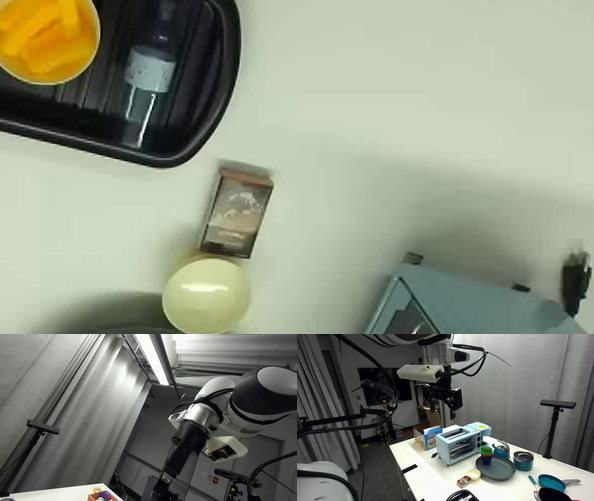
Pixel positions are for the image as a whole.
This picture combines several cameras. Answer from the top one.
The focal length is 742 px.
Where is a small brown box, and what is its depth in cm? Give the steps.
Pixel: (236, 213)
Edges: (224, 258), (249, 167)
Apparent size = sqrt((249 - 224)^2 + (258 - 167)^2) = 94 px
Actual size: about 8.6 cm
Depth = focal length * actual size / apparent size = 742 * 8.6 / 94 = 67.9 cm
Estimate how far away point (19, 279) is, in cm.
66.8
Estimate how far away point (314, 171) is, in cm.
66.7
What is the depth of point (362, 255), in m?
0.72
